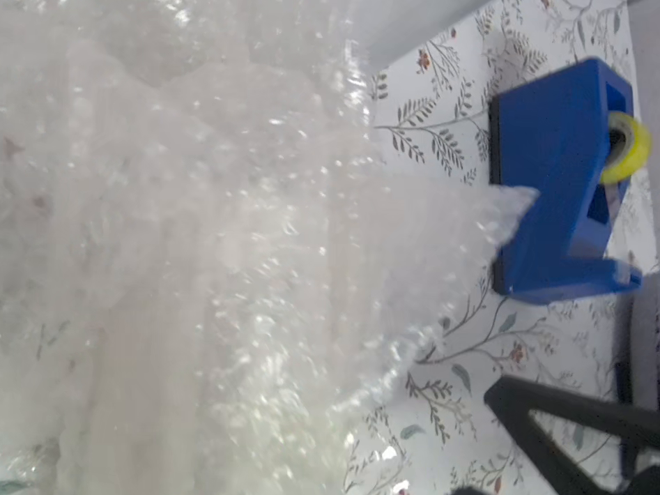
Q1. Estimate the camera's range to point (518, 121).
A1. 0.422 m

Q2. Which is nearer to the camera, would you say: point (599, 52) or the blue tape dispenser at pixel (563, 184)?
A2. the blue tape dispenser at pixel (563, 184)

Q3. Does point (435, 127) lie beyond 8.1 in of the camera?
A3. yes

